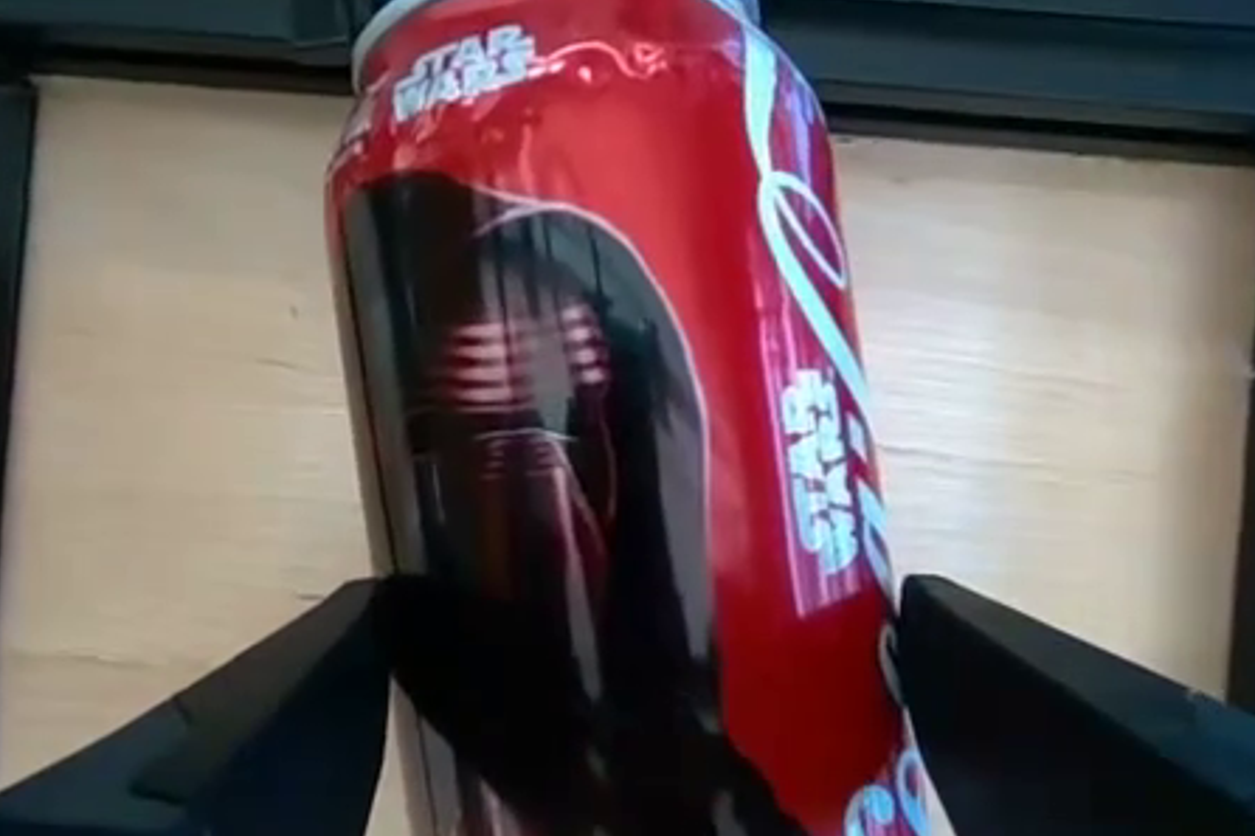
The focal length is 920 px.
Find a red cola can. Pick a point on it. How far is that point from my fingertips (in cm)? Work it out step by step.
Where the fingertips would meet: at (635, 632), depth: about 10.9 cm
Red cola can: at (595, 311), depth: about 9.2 cm
Ahead = object depth - fingertip depth = 9.2 - 10.9 = -1.7 cm
Right of the fingertips: about -0.6 cm
Down from the fingertips: about -3.5 cm
Straight-line distance = sqrt(ahead^2 + right^2 + down^2) = sqrt((-1.7)^2 + (-0.6)^2 + (-3.5)^2) = 3.9 cm
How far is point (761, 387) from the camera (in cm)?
9.4
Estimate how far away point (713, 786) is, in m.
0.090
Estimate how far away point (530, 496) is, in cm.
9.2
